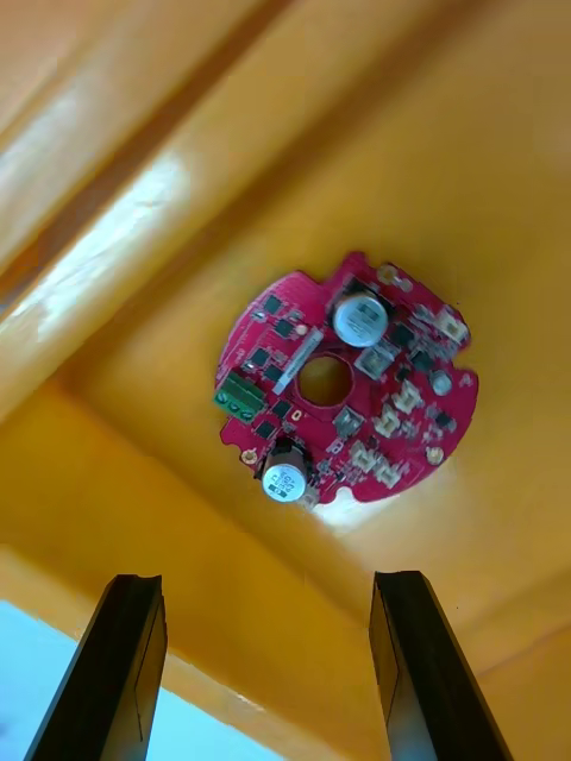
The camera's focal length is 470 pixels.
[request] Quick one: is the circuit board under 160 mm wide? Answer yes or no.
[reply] Yes.
